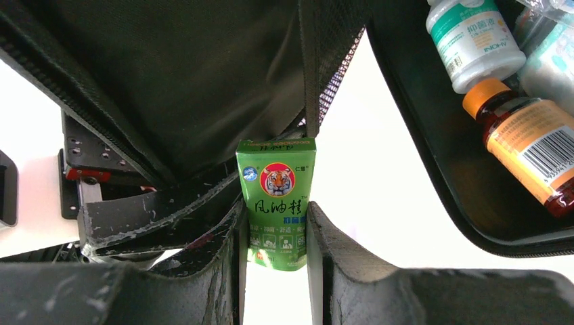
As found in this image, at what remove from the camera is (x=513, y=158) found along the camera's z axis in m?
0.183

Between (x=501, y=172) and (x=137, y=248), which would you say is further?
(x=501, y=172)

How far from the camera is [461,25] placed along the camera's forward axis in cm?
20.6

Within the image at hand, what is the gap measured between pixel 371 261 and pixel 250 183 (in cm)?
6.4

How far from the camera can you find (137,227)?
0.129 meters

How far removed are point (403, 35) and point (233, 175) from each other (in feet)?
0.646

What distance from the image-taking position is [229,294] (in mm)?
78

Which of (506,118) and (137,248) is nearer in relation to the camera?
(137,248)

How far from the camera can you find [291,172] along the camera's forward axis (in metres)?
0.122

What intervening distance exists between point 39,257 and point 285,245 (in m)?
0.151

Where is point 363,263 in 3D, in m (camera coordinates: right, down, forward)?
(0.019, 0.024, 0.072)

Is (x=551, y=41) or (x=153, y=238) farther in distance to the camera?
(x=551, y=41)

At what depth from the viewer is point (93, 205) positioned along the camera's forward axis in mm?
129

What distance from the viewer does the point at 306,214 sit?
128 mm

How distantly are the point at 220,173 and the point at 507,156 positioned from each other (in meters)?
0.180

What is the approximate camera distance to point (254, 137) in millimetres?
167

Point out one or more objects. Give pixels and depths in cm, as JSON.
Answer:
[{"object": "white bottle", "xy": [474, 40], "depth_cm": 20.1}, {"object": "amber bottle", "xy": [531, 145], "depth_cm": 17.4}, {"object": "green sachet", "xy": [276, 176], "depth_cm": 12.3}]

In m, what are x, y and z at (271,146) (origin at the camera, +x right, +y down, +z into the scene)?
(-0.006, -0.007, 0.123)
